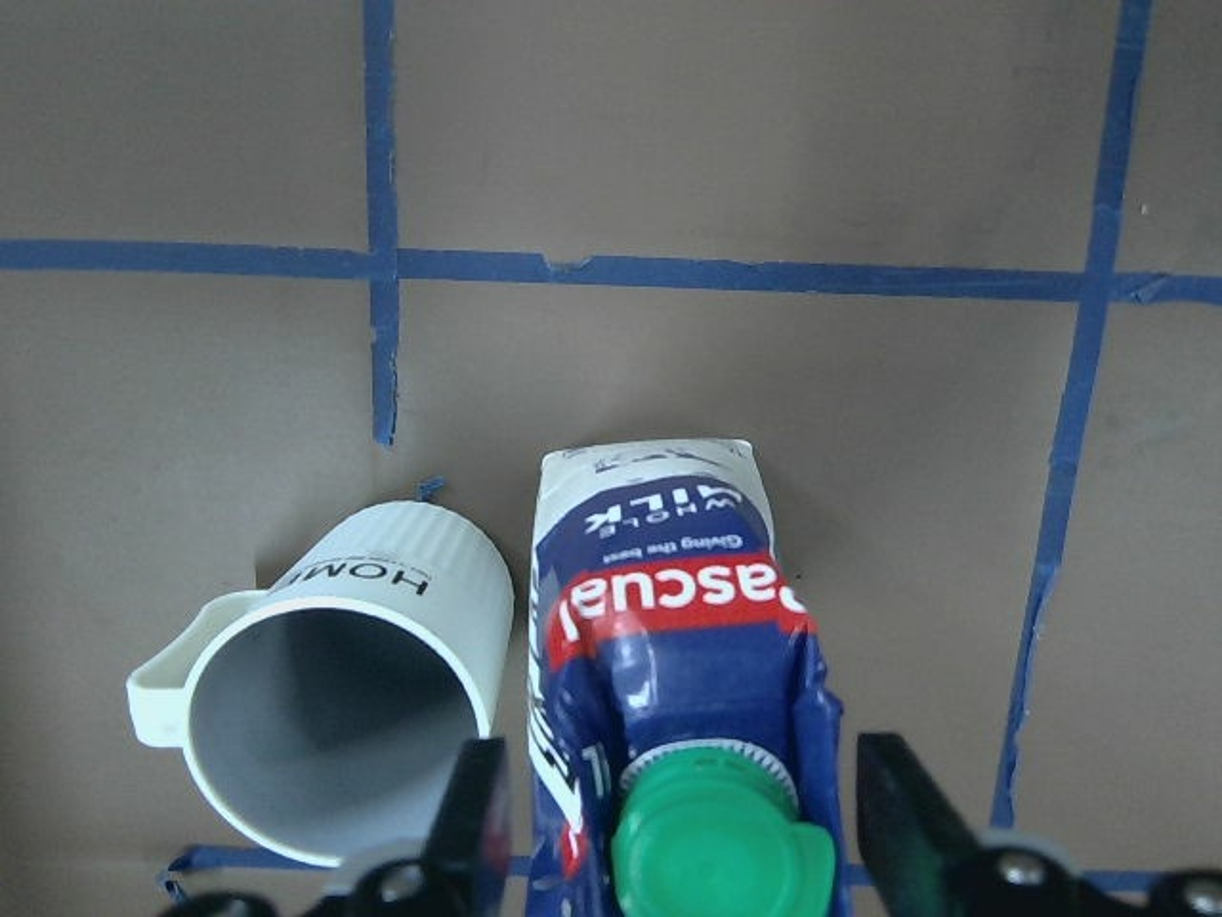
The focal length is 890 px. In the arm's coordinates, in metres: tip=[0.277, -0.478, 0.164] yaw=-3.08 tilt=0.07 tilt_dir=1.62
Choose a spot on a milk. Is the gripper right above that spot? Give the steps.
Milk: at (661, 553)
Where the gripper would land: (680, 778)
Error right in the picture ~ -0.002 m
Error up in the picture ~ 0.037 m
Picture right, in the arm's axes = (cos(yaw), sin(yaw)) = (cos(-3.08), sin(-3.08)) = (-0.998, -0.062)
Picture up, in the arm's axes = (-sin(yaw), cos(yaw)) = (0.062, -0.998)
Move = error right * picture right + error up * picture up = -0.002 * (-0.998, -0.062) + 0.037 * (0.062, -0.998) = (0.004, -0.037) m
Target = tip + move = (0.277, -0.478) + (0.004, -0.037) = (0.281, -0.515) m
Distance to move = sqrt(0.004**2 + (-0.037)**2) = 0.037 m
Lined up (within 0.02 m)? 0.037 >= 0.02, so no
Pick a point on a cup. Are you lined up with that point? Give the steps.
Cup: at (361, 669)
Where the gripper would land: (680, 778)
Error right in the picture ~ -0.108 m
Error up in the picture ~ -0.049 m (as if seen from straight overhead; perspective puts the point's pixel above the landing spot)
Picture right, in the arm's axes = (cos(yaw), sin(yaw)) = (cos(-3.08), sin(-3.08)) = (-0.998, -0.062)
Picture up, in the arm's axes = (-sin(yaw), cos(yaw)) = (0.062, -0.998)
Move = error right * picture right + error up * picture up = -0.108 * (-0.998, -0.062) + (-0.049) * (0.062, -0.998) = (0.105, 0.056) m
Target = tip + move = (0.277, -0.478) + (0.105, 0.056) = (0.382, -0.422) m
Distance to move = sqrt(0.105**2 + 0.056**2) = 0.119 m
Lined up (within 0.02 m)? 0.119 >= 0.02, so no
